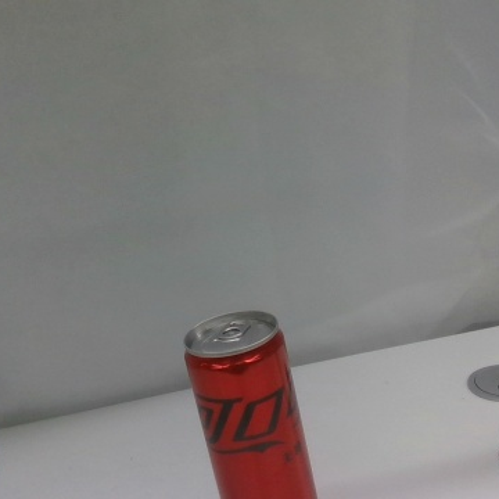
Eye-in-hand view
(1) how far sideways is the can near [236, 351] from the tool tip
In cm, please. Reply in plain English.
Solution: 0.2 cm left.
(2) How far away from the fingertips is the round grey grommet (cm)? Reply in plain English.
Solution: I estimate 44.6 cm.
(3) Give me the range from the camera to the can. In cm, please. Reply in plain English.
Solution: Maybe 29.9 cm.
